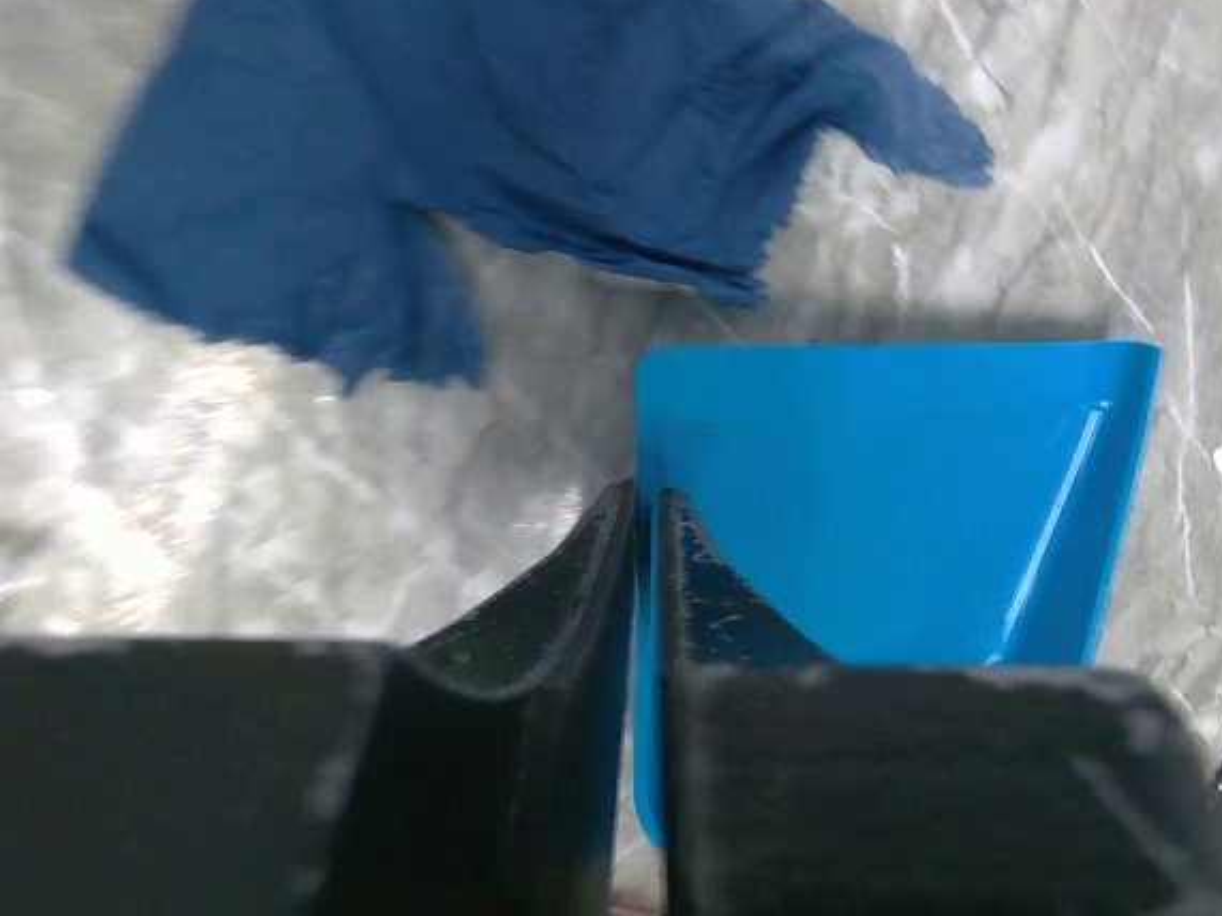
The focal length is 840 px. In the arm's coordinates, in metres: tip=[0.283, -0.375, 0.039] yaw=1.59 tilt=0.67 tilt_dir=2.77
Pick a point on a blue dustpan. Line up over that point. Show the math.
Blue dustpan: at (921, 499)
Going straight down, the gripper lands at: (617, 460)
Error right in the picture ≈ 0.072 m
Error up in the picture ≈ -0.015 m
Picture right, in the arm's axes = (cos(yaw), sin(yaw)) = (cos(1.59), sin(1.59)) = (-0.019, 1.000)
Picture up, in the arm's axes = (-sin(yaw), cos(yaw)) = (-1.000, -0.019)
Move = error right × picture right + error up × picture up = 0.072 × (-0.019, 1.000) + (-0.015) × (-1.000, -0.019) = (0.014, 0.072) m
Target = tip + move = (0.283, -0.375) + (0.014, 0.072) = (0.297, -0.303) m
Distance to move = √(0.014² + 0.072²) = 0.073 m
Already lined up (within 0.02 m)? 0.073 ≥ 0.02, so no
